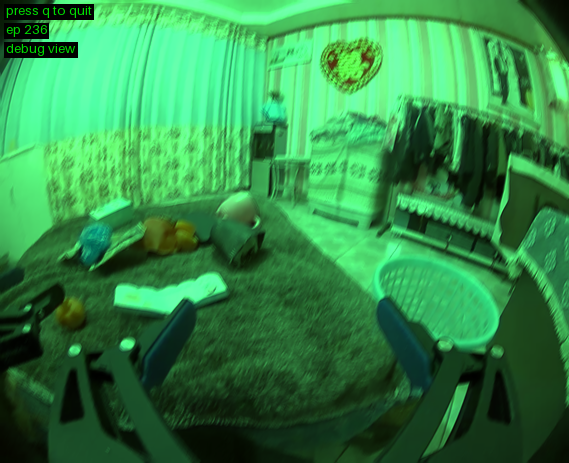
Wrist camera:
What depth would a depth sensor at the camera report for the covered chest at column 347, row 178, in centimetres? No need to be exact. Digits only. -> 203
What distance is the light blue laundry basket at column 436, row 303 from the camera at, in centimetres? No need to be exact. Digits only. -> 39
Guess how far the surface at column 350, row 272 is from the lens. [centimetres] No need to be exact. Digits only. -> 130
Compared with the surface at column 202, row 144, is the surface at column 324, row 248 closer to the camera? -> Yes.
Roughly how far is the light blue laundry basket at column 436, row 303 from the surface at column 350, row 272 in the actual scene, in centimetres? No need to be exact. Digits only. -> 92
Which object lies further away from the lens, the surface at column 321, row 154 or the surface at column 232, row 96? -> surface at column 232, row 96
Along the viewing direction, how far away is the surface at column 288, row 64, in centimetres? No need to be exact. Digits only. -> 251
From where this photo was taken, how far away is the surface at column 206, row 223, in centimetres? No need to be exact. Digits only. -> 46
